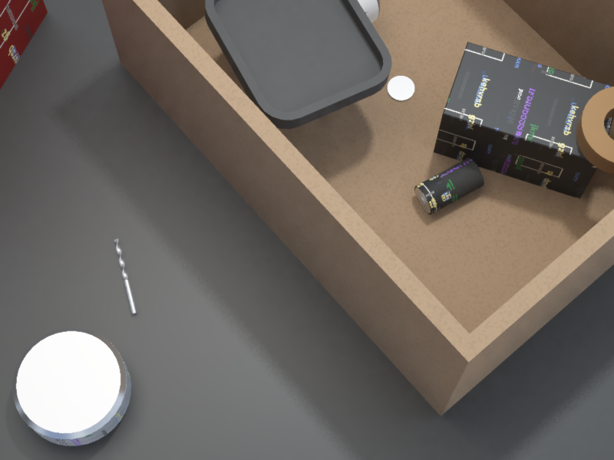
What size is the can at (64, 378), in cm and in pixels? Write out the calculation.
Physical size ~ 8.8 cm
Edges: (31, 345), (114, 428)
Apparent size = sqrt((114 - 31)**2 + (428 - 345)**2) = 117 px
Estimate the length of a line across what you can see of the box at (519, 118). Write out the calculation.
Physical size ~ 10.1 cm
Edges: (448, 96), (576, 136)
Apparent size = sqrt((576 - 448)**2 + (136 - 96)**2) = 134 px
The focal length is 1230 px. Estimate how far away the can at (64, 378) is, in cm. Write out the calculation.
Distance = focal length * physical size / apparent size = 1230 * 8.8 / 117 = 92.5 cm
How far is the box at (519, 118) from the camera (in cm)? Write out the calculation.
Distance = focal length * physical size / apparent size = 1230 * 10.1 / 134 = 92.7 cm
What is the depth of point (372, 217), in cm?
99.4
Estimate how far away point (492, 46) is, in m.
1.048
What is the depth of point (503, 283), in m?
0.975
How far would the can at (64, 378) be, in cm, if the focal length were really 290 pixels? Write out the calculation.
Distance = focal length * physical size / apparent size = 290 * 8.8 / 117 = 21.8 cm
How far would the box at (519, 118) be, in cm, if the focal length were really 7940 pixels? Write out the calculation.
Distance = focal length * physical size / apparent size = 7940 * 10.1 / 134 = 598.5 cm
